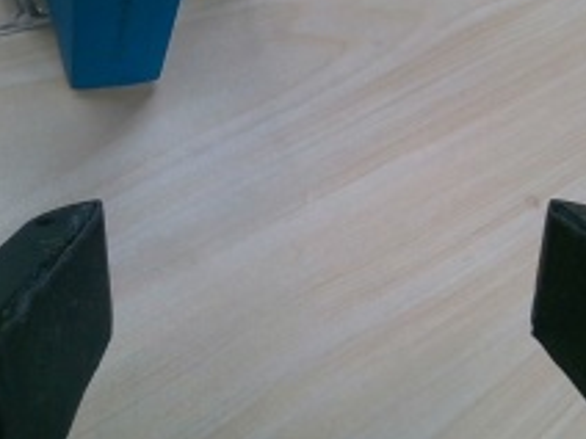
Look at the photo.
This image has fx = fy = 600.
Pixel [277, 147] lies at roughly 20.2 cm from the camera.
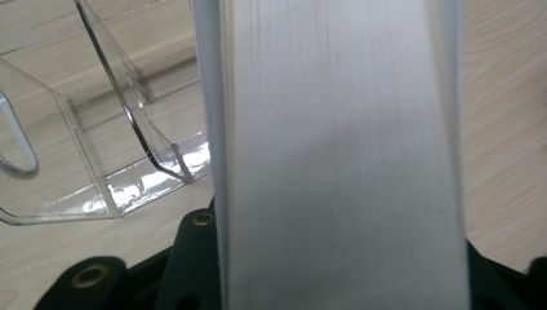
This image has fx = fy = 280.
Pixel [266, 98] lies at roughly 6.3 cm from the camera.
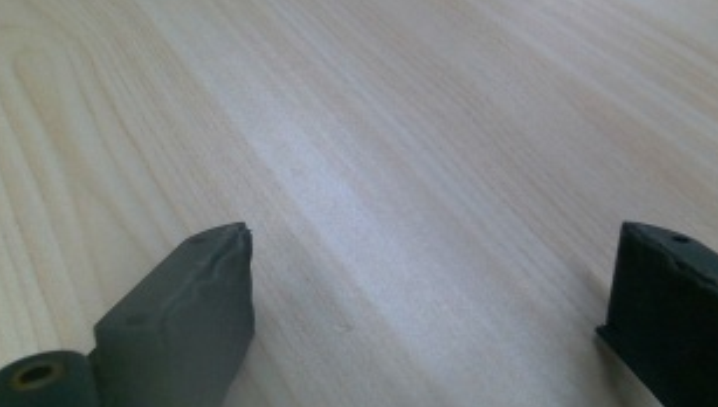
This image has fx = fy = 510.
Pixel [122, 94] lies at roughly 14.4 cm from the camera.
